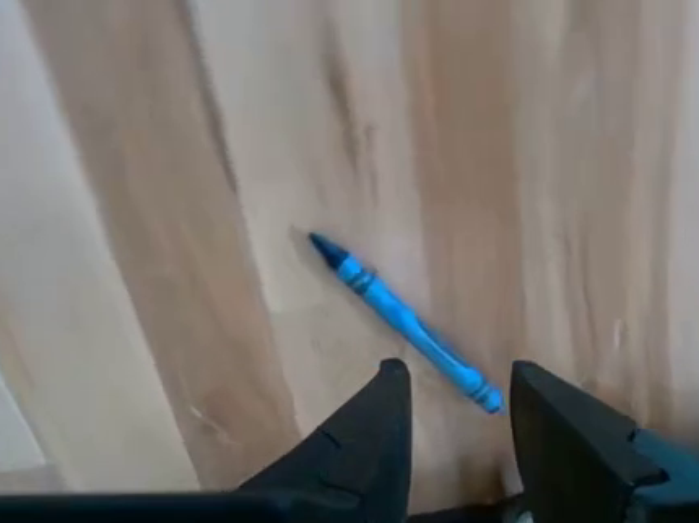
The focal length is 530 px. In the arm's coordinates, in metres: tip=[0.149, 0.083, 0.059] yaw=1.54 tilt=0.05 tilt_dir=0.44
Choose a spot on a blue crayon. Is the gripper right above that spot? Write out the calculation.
Blue crayon: pixel (407, 325)
Spot straight below the gripper: (445, 262)
Error right in the picture ≈ -0.013 m
Error up in the picture ≈ -0.021 m
Picture right, in the arm's axes = (cos(yaw), sin(yaw)) = (cos(1.54), sin(1.54)) = (0.031, 1.000)
Picture up, in the arm's axes = (-sin(yaw), cos(yaw)) = (-1.000, 0.031)
Move = error right × picture right + error up × picture up = -0.013 × (0.031, 1.000) + (-0.021) × (-1.000, 0.031) = (0.021, -0.014) m
New position = tip + move = (0.149, 0.083) + (0.021, -0.014) = (0.170, 0.069) m
Length of the move = √(0.021² + (-0.014)²) = 0.025 m
Lined up (within 0.02 m)? 0.025 ≥ 0.02, so no
